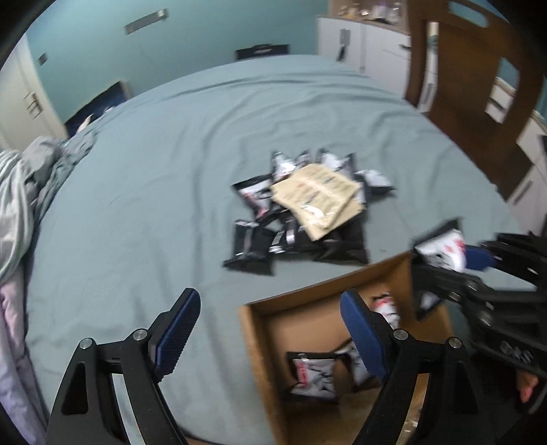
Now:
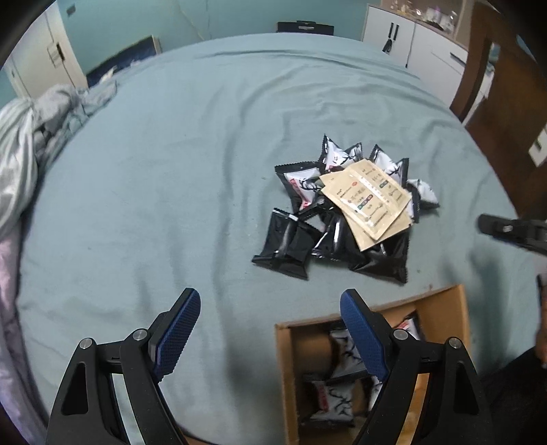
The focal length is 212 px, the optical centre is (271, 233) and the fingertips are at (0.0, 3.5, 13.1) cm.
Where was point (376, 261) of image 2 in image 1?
[334, 248]
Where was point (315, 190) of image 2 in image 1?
[268, 198]
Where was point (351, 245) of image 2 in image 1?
[305, 238]
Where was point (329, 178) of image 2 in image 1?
[279, 186]
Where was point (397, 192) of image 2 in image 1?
[343, 185]
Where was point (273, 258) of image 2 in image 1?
[238, 260]
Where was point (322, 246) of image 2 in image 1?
[279, 243]
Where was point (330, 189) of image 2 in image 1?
[279, 195]
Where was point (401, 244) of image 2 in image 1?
[354, 229]
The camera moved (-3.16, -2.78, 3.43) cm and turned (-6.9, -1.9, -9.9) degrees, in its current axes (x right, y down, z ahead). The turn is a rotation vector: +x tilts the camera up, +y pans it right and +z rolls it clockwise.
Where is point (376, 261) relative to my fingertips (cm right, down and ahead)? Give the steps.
In image 1: (334, 248)
Lens distortion: too large to triangulate
Estimated depth: about 19.8 cm
Right of the camera: about 10.9 cm
Down from the camera: about 2.8 cm
Offset = (right, down, depth) - fingertips = (10.9, 2.8, 19.8) - (0.0, 3.5, 13.1) = (10.9, -0.7, 6.7) cm
Between the fingers? no
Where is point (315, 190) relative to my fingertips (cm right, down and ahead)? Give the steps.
In image 1: (268, 198)
Lens distortion: small
With the camera's turn undone = (268, 198) rotated by (6.9, 1.9, 9.9) degrees = (283, 172)
Shift in x = 283 - 315 = -32 px
Pixels from centre = 283 - 271 = 12 px
Depth = (focal length * move right - pixels from centre * move ahead) / shift = (212 * (-3.16) - 12 * 3.43) / (-32) = (-669.92 - 41.16) / (-32) = -711.08 / (-32) = 22.2 cm
Right of the camera: about 4.7 cm
Down from the camera: about -4.7 cm
Offset = (right, down, depth) - fingertips = (4.7, -4.7, 22.2) - (0.0, 3.5, 13.1) = (4.7, -8.2, 9.1) cm
Between the fingers? no
